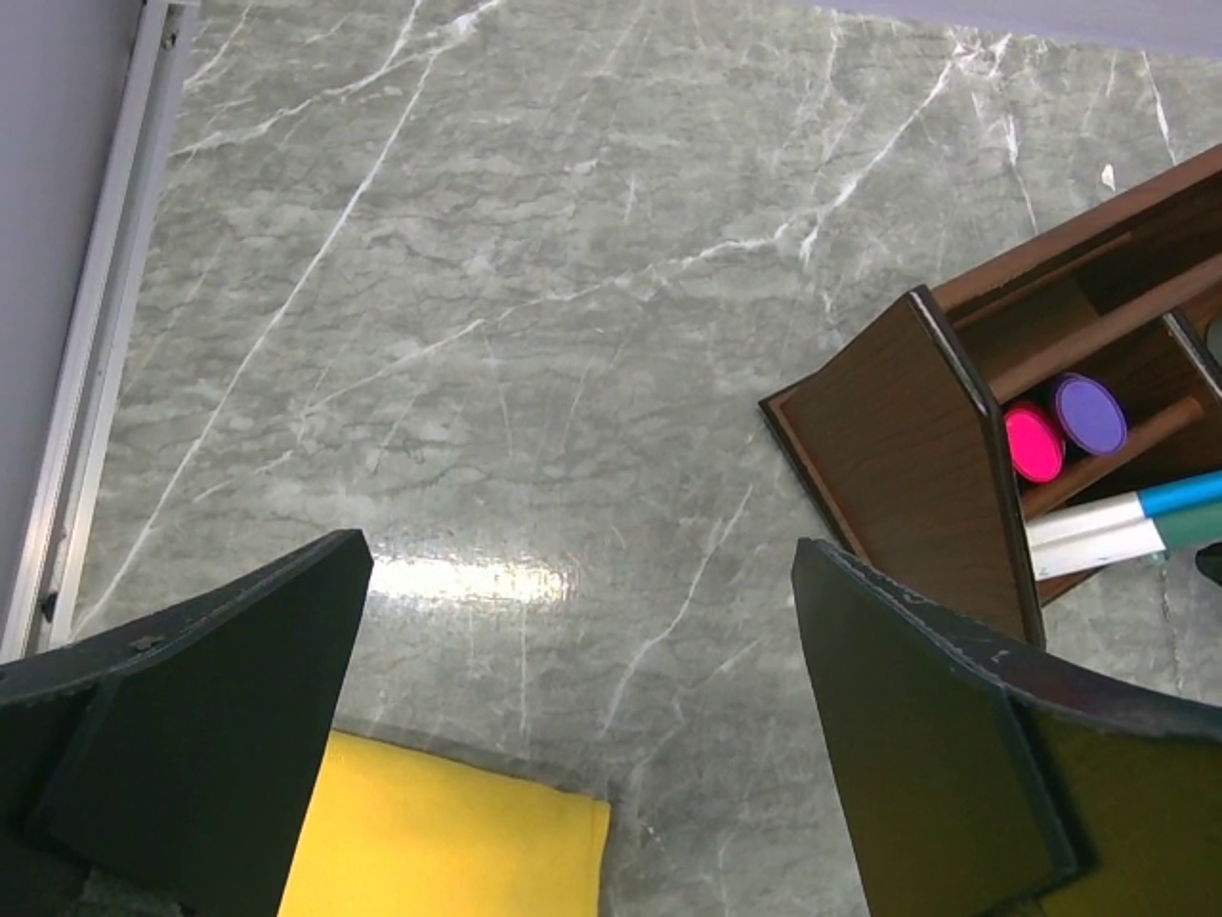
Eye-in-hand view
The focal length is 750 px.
Input: How far is the purple marker from where the picture was taken (inches)?
Output: 9.0 inches
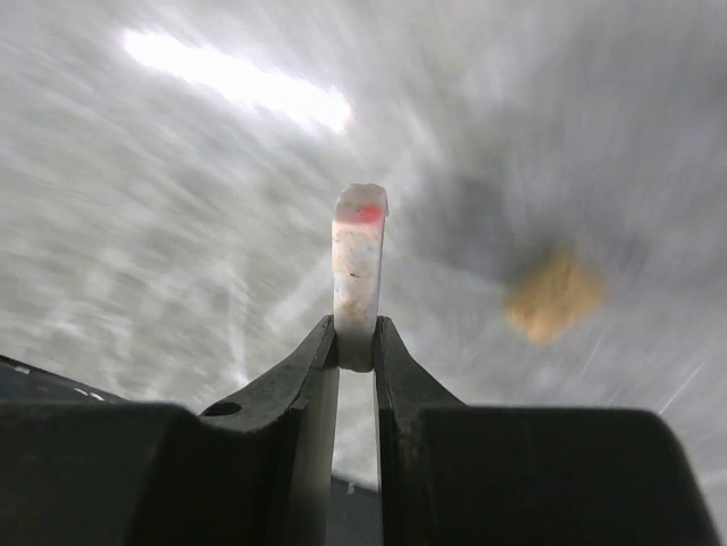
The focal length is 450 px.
Input: How far is the tan eraser at (x=561, y=290) from where the picture was taken (inches)?
Output: 6.5 inches
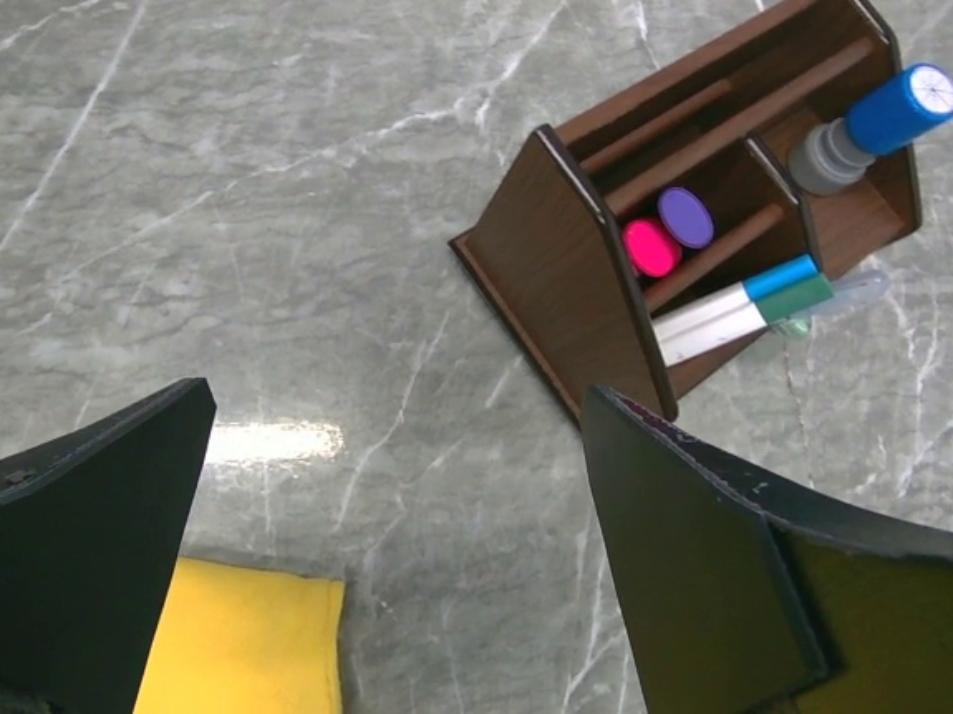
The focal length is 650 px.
Input: How far is the dark brown organiser from where the picture was taken (inches)?
Output: 9.8 inches
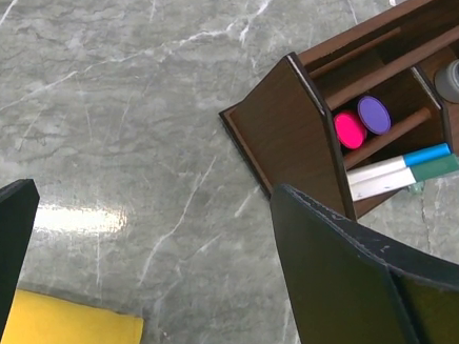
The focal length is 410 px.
Input: How far is the pink cap at (x=352, y=132) from where the picture was taken (inches)?
Output: 11.1 inches
